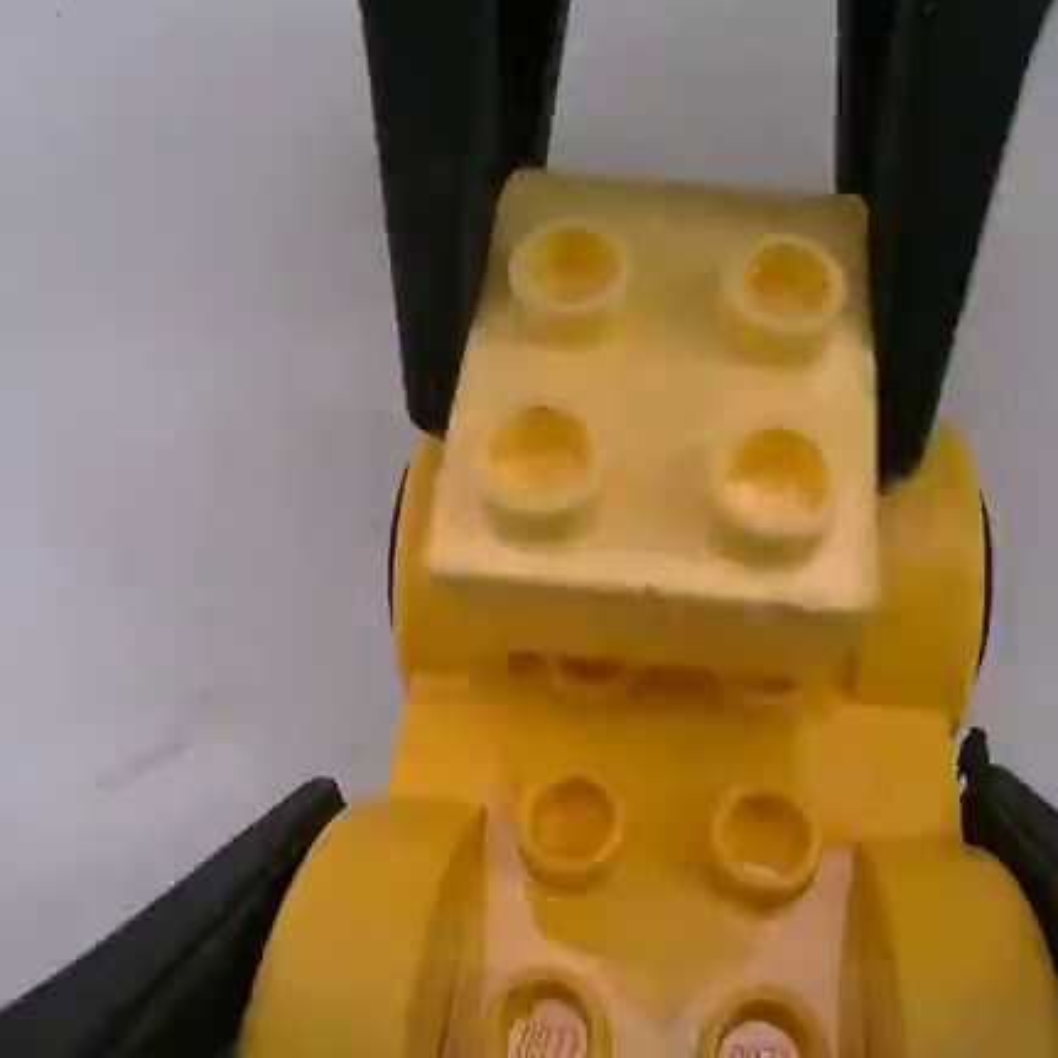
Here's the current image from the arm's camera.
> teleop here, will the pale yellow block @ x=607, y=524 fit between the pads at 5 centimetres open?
Yes
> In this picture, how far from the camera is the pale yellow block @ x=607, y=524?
7.1 centimetres
